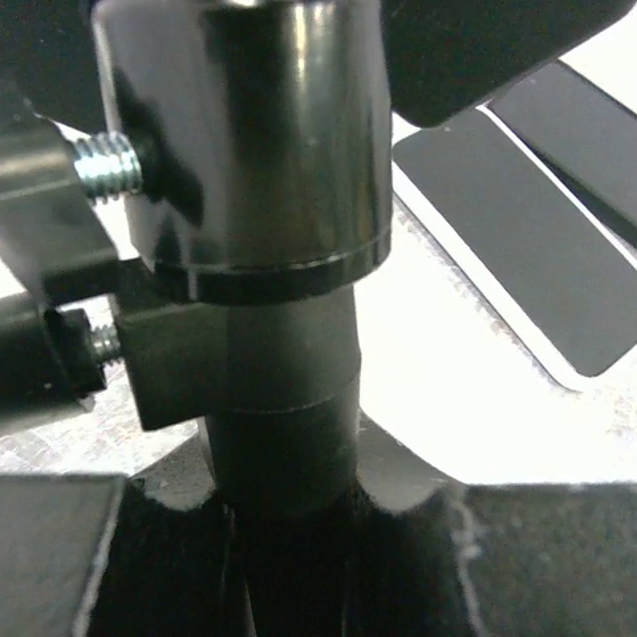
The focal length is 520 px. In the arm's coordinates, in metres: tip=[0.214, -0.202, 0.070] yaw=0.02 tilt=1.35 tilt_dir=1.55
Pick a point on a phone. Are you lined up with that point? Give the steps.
Phone: pixel (560, 279)
Where the gripper would land if lowered straight down: (271, 435)
Error right in the picture: about 0.134 m
Error up in the picture: about 0.074 m
Picture right, in the arm's axes = (cos(yaw), sin(yaw)) = (cos(0.02), sin(0.02)) = (1.000, 0.020)
Picture up, in the arm's axes = (-sin(yaw), cos(yaw)) = (-0.020, 1.000)
Move = error right * picture right + error up * picture up = 0.134 * (1.000, 0.020) + 0.074 * (-0.020, 1.000) = (0.133, 0.077) m
Goal = tip + move = (0.214, -0.202) + (0.133, 0.077) = (0.347, -0.125) m
Distance to move = sqrt(0.133^2 + 0.077^2) = 0.154 m
Lined up (within 0.02 m)? 0.154 >= 0.02, so no
